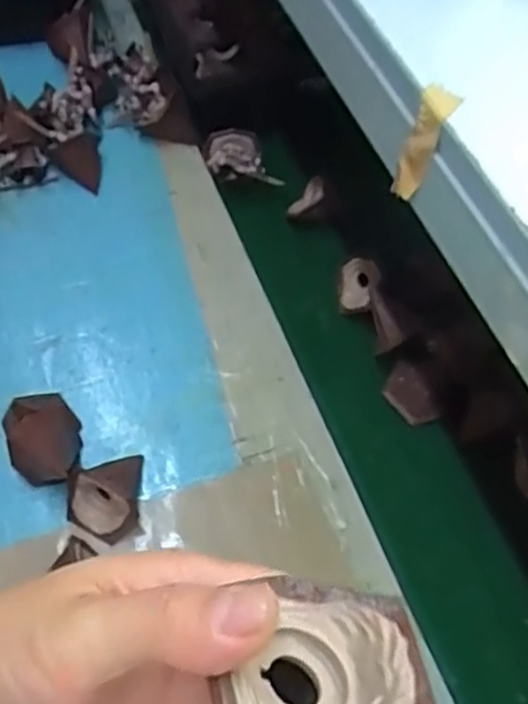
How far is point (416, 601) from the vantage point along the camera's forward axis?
2.000ft

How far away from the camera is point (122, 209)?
77.2cm

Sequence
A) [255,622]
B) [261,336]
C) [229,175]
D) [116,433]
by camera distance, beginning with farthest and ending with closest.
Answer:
[229,175] → [261,336] → [116,433] → [255,622]

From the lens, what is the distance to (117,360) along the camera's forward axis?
2.198 ft

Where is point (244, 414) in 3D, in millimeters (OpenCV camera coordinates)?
(-19, 59, 655)

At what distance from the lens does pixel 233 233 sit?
766 mm

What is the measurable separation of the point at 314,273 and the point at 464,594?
1.119 feet

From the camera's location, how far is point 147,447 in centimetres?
62.4

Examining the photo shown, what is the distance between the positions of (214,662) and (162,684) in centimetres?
6.0

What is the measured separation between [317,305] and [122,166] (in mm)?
292

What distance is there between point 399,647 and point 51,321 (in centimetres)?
56.3

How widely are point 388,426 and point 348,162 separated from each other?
288 mm

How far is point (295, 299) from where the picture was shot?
28.60 inches

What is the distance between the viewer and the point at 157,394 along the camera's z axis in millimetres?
657

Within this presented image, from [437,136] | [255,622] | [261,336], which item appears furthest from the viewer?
[261,336]

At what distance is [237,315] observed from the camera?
719 millimetres

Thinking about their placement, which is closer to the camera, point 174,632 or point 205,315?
point 174,632

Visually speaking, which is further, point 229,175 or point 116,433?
point 229,175

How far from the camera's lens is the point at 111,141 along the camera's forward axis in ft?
2.672

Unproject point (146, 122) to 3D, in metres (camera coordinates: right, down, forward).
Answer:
(-0.142, -0.277, 0.817)

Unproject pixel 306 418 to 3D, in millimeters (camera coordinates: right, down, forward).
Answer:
(39, 61, 645)

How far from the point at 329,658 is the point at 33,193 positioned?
0.685 meters
